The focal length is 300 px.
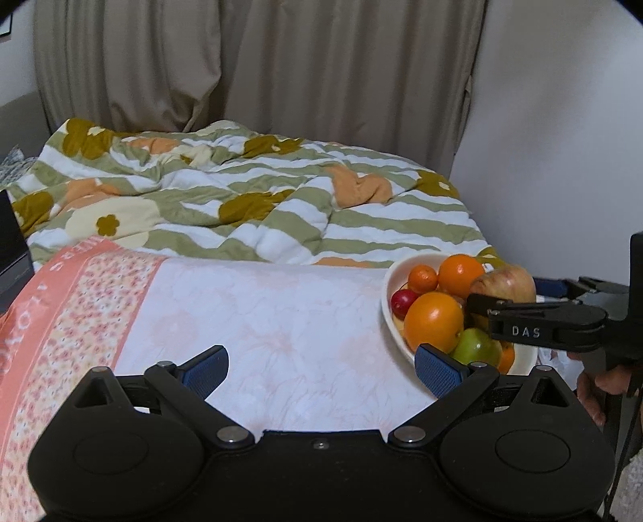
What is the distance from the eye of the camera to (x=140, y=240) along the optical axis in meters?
0.622

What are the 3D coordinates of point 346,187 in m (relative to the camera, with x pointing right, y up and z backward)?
(0.071, 0.270, -0.847)

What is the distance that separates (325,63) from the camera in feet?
3.460

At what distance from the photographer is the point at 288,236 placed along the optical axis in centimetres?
63.5

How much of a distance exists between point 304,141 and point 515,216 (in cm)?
85.8

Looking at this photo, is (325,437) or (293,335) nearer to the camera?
(325,437)

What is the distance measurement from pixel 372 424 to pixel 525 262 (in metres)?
0.872

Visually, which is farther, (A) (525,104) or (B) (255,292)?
(A) (525,104)

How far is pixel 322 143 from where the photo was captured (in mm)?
1176

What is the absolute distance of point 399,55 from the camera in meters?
1.007

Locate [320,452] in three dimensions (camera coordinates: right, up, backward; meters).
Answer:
(0.000, -0.037, -0.057)

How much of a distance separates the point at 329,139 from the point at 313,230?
2.747 feet

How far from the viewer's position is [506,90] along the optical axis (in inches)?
31.49

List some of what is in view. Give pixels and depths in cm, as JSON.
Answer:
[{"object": "striped flowered quilt", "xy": [241, 193], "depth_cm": 82.1}, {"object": "pink floral cloth", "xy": [281, 321], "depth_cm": 30.0}]

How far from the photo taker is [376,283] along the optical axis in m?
0.360

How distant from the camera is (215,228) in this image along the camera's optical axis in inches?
27.46

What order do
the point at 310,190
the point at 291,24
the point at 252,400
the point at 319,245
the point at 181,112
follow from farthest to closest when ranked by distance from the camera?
the point at 181,112 → the point at 291,24 → the point at 310,190 → the point at 319,245 → the point at 252,400

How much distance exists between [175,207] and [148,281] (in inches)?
18.29
